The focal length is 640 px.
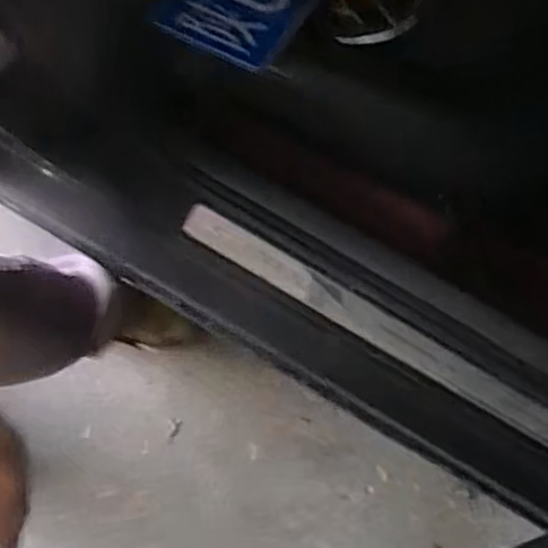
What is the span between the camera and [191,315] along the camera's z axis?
0.79 meters

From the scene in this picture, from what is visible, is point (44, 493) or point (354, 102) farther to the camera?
point (44, 493)

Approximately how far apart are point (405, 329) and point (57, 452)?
0.62 meters

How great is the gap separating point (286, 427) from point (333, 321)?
1.257ft

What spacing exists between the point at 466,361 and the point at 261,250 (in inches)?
10.10

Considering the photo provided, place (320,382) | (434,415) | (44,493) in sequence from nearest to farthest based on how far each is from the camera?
(320,382)
(434,415)
(44,493)

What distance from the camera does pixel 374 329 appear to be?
75.3 centimetres

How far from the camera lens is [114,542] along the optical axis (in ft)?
3.44

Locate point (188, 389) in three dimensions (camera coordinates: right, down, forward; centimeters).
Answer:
(-14.6, 19.1, 107.4)

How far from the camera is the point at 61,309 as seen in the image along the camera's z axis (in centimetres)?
72.0

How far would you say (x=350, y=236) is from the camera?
2.427 ft

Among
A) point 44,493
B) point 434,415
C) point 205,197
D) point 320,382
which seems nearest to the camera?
point 205,197

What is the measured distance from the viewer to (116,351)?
104.9 cm

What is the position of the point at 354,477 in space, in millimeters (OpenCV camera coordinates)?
(125, 326, 1082)

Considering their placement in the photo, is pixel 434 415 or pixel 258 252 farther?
pixel 434 415

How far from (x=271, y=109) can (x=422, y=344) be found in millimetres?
330

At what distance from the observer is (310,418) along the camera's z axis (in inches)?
42.78

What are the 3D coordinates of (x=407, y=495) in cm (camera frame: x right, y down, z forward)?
(20.8, 35.0, 108.0)

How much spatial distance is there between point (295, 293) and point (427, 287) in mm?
148

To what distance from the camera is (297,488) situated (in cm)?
108.3

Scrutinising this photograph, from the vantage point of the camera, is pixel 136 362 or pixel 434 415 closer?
pixel 434 415

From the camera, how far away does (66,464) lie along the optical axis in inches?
40.94

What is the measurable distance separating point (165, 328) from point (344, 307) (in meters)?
0.30
